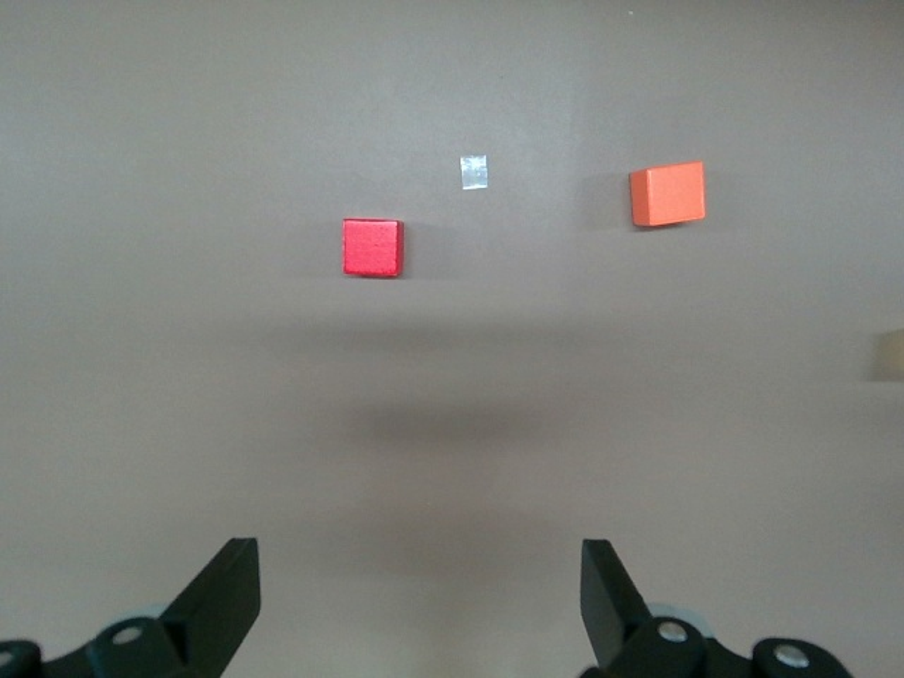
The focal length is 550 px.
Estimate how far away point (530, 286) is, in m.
0.54
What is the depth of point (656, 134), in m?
0.50
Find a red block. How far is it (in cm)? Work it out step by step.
Location: (372, 240)
Edge pixels: (343, 247), (403, 247)
Span in pixels = 403 - 343 = 60 px
Physical span ≈ 5.1 cm
Depth = focal length * physical span / span in pixels = 550 * 5.1 / 60 = 46.8 cm
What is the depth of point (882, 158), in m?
0.51
